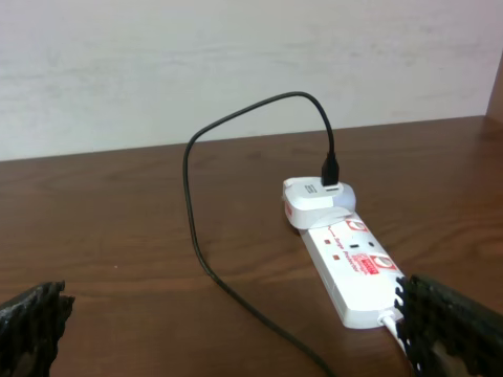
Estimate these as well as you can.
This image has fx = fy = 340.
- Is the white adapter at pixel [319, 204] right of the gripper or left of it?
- right
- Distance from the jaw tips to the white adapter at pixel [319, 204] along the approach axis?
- 9 inches
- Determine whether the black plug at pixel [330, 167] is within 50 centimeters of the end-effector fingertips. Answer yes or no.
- yes
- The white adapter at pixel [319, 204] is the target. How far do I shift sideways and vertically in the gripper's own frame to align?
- 4 inches to the right and 3 inches down
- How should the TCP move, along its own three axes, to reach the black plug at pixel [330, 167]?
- 4 inches to the right, 2 inches down and 10 inches forward
